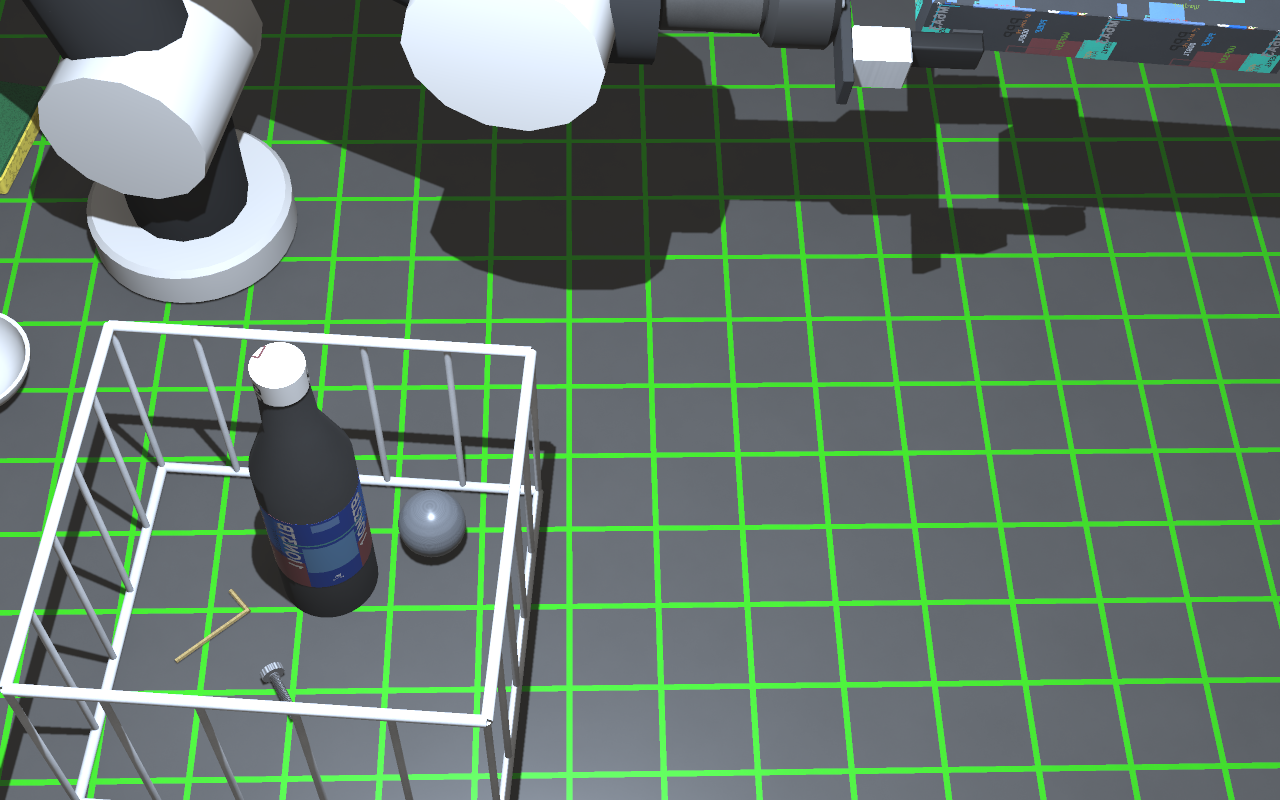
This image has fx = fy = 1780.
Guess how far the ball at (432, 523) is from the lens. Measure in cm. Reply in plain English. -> Around 111.0 centimeters.
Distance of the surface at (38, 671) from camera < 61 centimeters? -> No.
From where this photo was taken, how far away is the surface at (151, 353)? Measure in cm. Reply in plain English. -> Its depth is about 122.7 centimeters.
